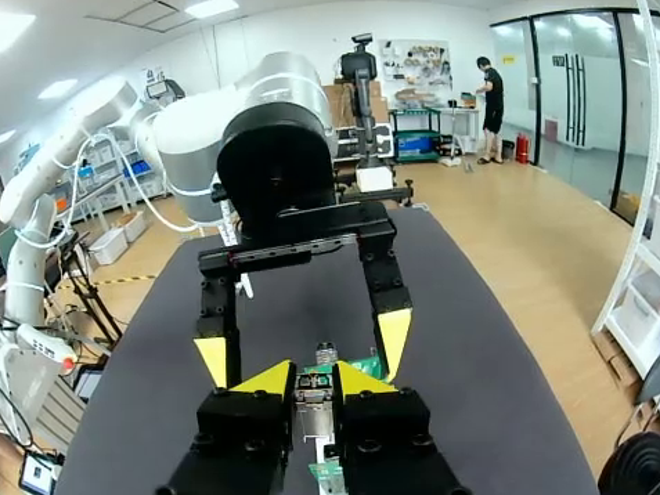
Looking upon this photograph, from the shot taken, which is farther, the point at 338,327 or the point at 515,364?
the point at 338,327

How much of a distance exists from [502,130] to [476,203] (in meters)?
2.507

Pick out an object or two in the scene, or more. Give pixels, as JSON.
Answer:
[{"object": "optical module", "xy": [316, 390]}]

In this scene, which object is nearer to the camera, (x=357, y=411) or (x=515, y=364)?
(x=357, y=411)

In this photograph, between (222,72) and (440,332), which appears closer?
(440,332)

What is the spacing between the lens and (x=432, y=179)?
3.043 metres

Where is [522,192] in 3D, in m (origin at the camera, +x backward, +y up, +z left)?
(-2.513, 0.584, -1.984)

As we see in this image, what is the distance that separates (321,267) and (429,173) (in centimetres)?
303.6

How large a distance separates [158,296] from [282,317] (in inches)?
12.28

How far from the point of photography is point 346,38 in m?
3.106

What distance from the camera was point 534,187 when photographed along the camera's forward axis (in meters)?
2.619

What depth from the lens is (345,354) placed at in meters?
0.381

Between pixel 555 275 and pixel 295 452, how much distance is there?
187.1cm

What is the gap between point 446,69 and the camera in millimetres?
3350

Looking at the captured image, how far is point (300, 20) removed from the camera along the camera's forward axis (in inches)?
116.00

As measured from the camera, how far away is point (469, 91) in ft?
11.588

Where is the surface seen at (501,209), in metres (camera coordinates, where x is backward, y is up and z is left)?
(-2.247, 0.349, -1.510)

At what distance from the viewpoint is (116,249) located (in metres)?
2.511
